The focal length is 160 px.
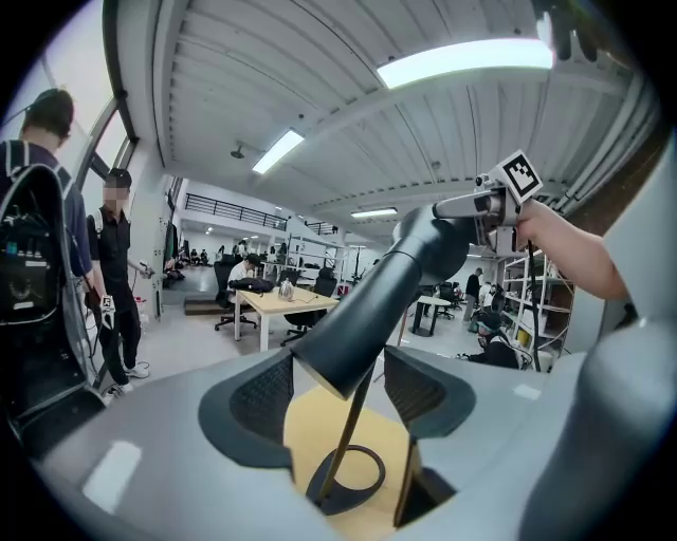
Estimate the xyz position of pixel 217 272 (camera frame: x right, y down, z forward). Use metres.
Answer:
(-1.778, 0.038, 2.042)

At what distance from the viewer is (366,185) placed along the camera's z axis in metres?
2.981

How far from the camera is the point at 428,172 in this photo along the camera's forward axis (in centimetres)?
215.2

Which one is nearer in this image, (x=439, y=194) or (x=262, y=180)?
(x=439, y=194)

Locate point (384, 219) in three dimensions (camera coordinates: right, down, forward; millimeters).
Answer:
(1473, -1580, 4762)

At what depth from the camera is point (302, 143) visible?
67.60 inches

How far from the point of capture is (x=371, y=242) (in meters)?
5.169

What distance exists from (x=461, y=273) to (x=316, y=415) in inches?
254.44

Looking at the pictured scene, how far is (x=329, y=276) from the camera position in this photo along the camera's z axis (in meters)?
2.294

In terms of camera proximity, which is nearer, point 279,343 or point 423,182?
point 279,343

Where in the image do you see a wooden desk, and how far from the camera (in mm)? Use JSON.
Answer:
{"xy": [280, 304], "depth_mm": 1464}

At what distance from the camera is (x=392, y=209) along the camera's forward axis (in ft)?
10.396

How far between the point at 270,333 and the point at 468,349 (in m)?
3.544

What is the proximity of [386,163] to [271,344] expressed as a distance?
3191 mm

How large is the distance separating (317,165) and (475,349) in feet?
14.704

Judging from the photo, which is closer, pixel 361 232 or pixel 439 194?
pixel 439 194

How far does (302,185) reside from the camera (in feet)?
10.803

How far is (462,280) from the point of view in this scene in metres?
4.906
